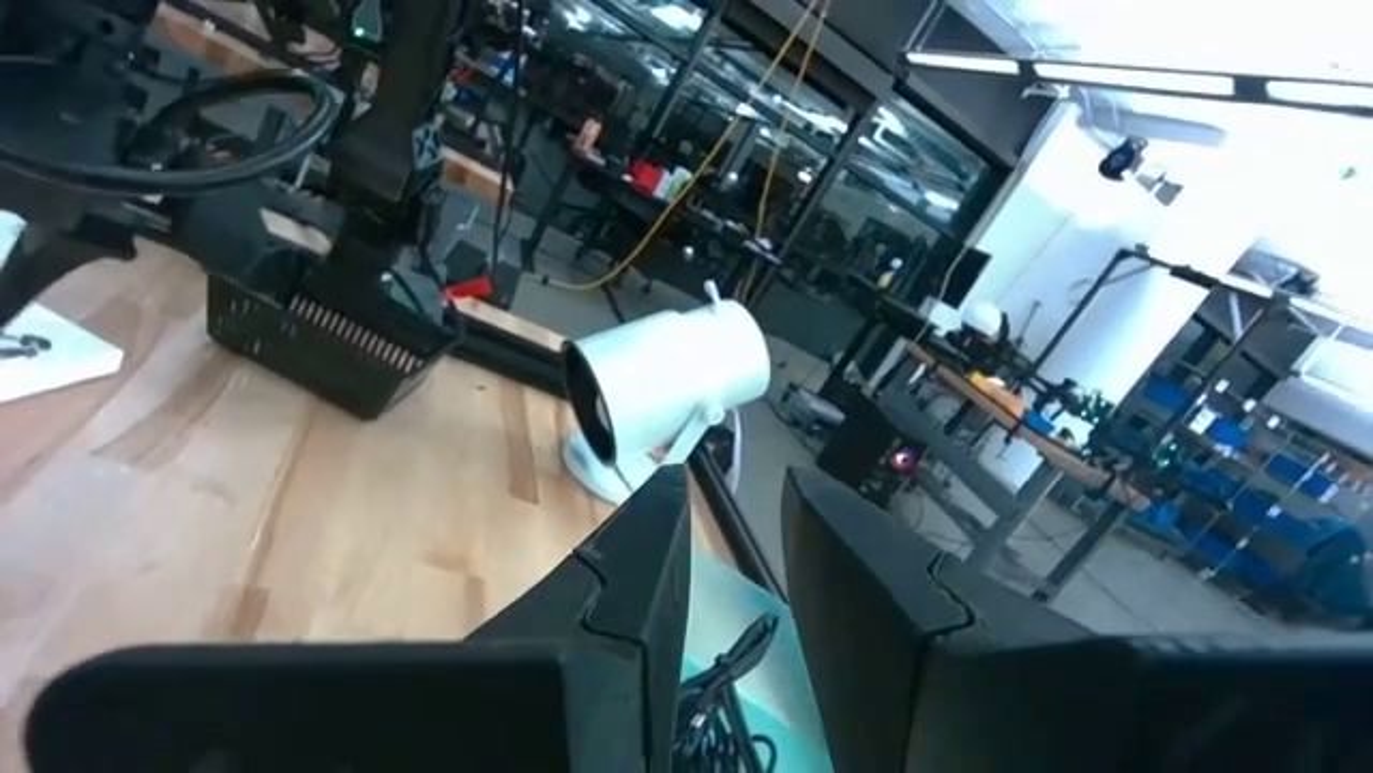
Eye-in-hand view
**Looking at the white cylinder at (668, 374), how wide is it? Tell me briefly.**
114 mm

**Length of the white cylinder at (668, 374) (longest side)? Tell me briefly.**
195 mm, roughly.

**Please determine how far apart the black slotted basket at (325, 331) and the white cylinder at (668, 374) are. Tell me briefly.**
Approximately 245 mm.

